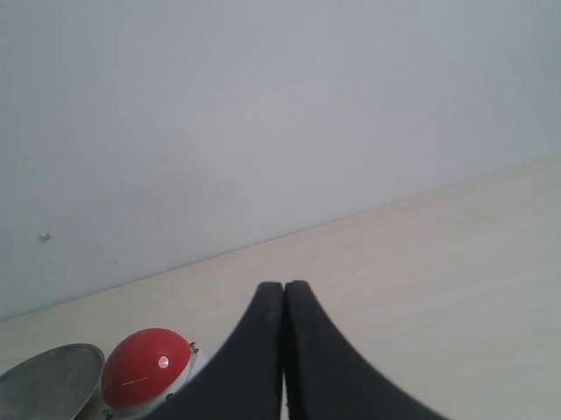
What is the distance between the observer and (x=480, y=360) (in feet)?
1.179

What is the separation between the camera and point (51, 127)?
64.3cm

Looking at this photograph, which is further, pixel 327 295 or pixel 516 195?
pixel 516 195

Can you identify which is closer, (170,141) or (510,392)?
(510,392)

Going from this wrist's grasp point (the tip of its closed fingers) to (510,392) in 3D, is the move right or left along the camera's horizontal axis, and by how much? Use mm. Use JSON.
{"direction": "right", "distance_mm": 170}

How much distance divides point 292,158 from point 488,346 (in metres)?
0.379

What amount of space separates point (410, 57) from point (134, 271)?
55.5cm

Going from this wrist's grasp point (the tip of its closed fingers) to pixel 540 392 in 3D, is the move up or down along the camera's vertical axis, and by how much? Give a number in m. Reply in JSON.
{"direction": "down", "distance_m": 0.111}

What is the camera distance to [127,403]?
1.289ft

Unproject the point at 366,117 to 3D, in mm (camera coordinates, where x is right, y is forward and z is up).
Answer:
(129, 638, 111)

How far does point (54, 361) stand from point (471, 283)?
515mm

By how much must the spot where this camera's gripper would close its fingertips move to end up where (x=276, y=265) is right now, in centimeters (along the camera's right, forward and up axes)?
(-0.5, 50.7, -7.2)

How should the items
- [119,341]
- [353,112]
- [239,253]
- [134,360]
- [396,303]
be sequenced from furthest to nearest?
[239,253], [353,112], [119,341], [396,303], [134,360]

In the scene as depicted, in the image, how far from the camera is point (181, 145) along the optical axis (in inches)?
25.75

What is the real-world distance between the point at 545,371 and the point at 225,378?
34.8 centimetres

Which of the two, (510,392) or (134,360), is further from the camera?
(134,360)

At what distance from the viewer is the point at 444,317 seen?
418 mm

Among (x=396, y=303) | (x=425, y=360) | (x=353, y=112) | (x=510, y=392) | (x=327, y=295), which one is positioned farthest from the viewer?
(x=353, y=112)

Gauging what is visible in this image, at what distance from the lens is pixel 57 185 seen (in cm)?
67.9

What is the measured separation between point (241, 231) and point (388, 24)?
1.248ft

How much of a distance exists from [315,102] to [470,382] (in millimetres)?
413

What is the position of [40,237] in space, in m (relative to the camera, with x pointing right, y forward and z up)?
(-0.391, 0.716, -0.073)

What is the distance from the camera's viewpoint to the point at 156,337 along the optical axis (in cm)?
43.1

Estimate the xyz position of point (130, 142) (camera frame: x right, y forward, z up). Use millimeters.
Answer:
(-224, 652, 77)

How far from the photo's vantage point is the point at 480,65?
23.97 inches

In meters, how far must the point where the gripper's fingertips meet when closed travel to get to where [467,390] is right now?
0.285

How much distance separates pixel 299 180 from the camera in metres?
0.676
